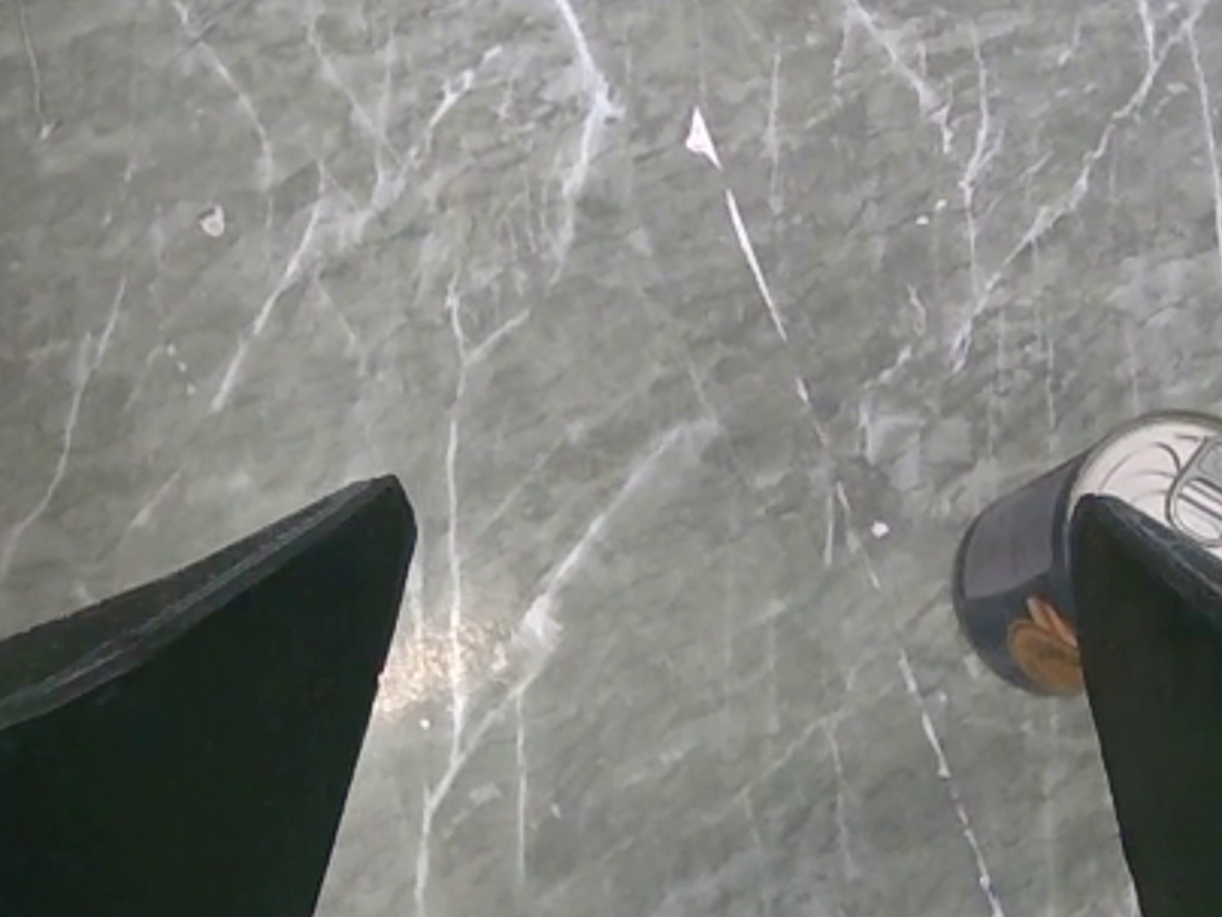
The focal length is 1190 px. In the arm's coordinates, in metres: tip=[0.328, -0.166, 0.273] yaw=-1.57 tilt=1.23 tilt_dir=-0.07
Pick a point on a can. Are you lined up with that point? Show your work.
Can: at (1184, 467)
Going straight down, the gripper lands at: (627, 691)
Gap right in the picture ≈ 0.145 m
Gap up in the picture ≈ 0.054 m
Picture right, in the arm's axes = (cos(yaw), sin(yaw)) = (cos(-1.57), sin(-1.57)) = (0.001, -1.000)
Picture up, in the arm's axes = (-sin(yaw), cos(yaw)) = (1.000, 0.001)
Move = gap right × picture right + gap up × picture up = 0.145 × (0.001, -1.000) + 0.054 × (1.000, 0.001) = (0.054, -0.145) m
New position = tip + move = (0.328, -0.166) + (0.054, -0.145) = (0.382, -0.311) m
Length of the move = √(0.054² + (-0.145)²) = 0.155 m
Lined up (within 0.02 m)? 0.155 ≥ 0.02, so no
